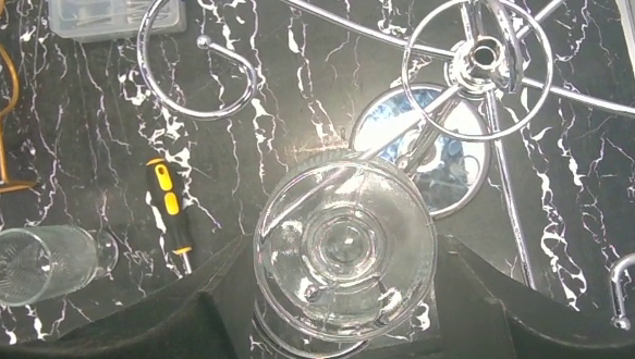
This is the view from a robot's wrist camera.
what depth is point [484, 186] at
48.3 centimeters.
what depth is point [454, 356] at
11.2 centimeters.
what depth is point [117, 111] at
54.4 centimeters.
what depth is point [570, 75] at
47.7 centimeters.
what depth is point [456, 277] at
10.9 centimeters.
